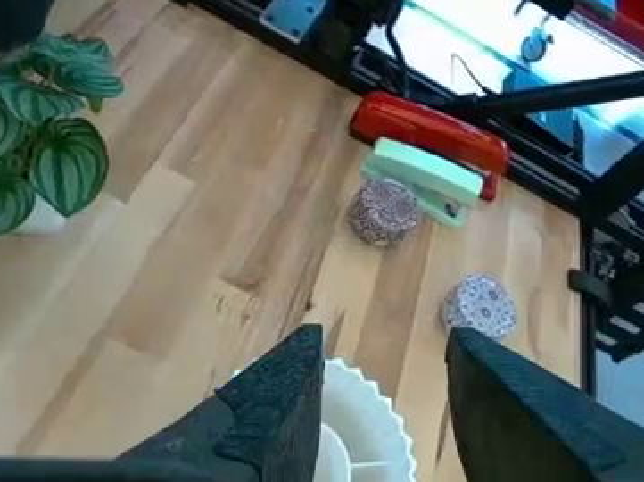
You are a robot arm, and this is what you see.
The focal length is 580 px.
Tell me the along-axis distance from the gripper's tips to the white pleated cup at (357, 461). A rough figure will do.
~16 cm.
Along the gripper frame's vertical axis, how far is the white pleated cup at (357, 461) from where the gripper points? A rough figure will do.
Down: 16 cm.
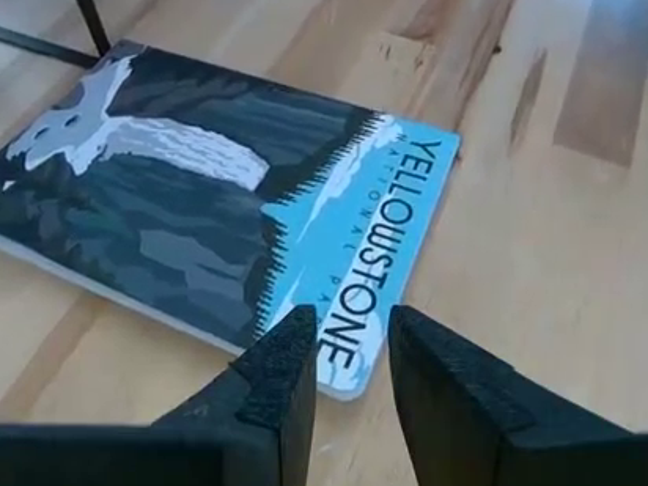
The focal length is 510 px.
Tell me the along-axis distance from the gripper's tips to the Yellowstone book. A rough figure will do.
~14 cm.
